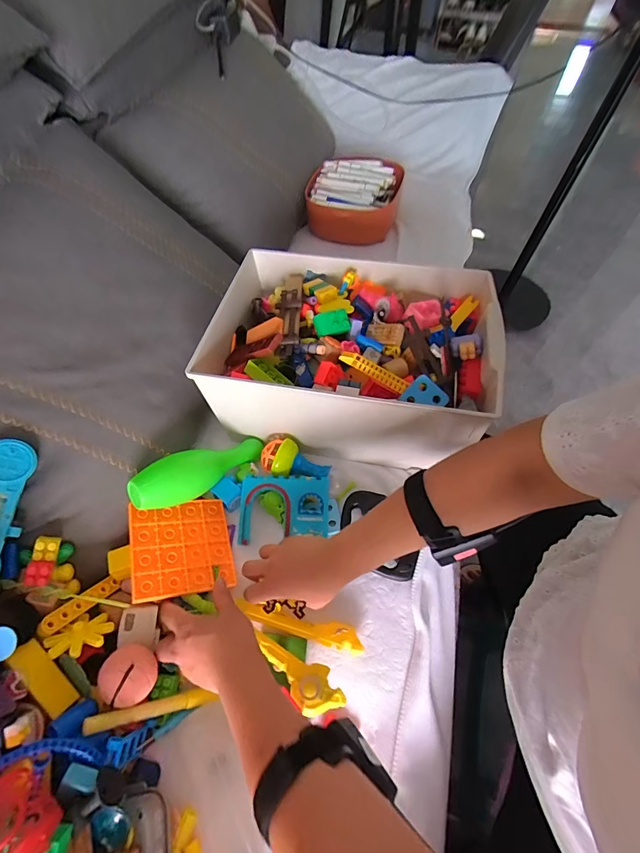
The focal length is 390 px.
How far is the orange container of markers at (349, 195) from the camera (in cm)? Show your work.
Endpoints: (305, 201), (398, 201)
Actual size ≈ 24.1 cm
Size in pixels = 398 - 305 = 93 px
Distance = focal length × actual size / size in pixels = 390 × 24.1 / 93 = 101.1 cm
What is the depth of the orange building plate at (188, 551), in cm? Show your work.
Endpoints: (130, 552), (233, 553)
Actual size ≈ 13.6 cm
Size in pixels = √((233 - 130)² + (553 - 552)²) = 103 px
Distance = focal length × actual size / size in pixels = 390 × 13.6 / 103 = 51.5 cm
